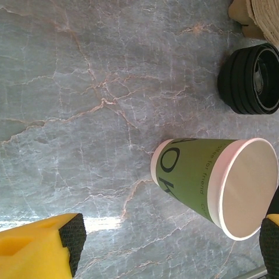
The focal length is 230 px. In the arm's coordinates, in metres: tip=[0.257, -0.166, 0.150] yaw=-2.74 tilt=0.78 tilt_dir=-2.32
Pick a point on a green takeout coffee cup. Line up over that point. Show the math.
Green takeout coffee cup: pixel (196, 174)
Going straight down, the gripper lands at: (64, 162)
Error right in the image ≈ 0.079 m
Error up in the image ≈ -0.010 m
Image right, in the arm's axes = (cos(yaw), sin(yaw)) = (cos(-2.74), sin(-2.74)) = (-0.920, -0.391)
Image up, in the arm's axes = (-sin(yaw), cos(yaw)) = (0.391, -0.920)
Move = error right × image right + error up × image up = 0.079 × (-0.920, -0.391) + (-0.010) × (0.391, -0.920) = (-0.077, -0.022) m
Goal = tip + move = (0.257, -0.166) + (-0.077, -0.022) = (0.180, -0.188) m
Length of the move = √((-0.077)² + (-0.022)²) = 0.080 m
Already lined up (within 0.02 m)? 0.080 ≥ 0.02, so no
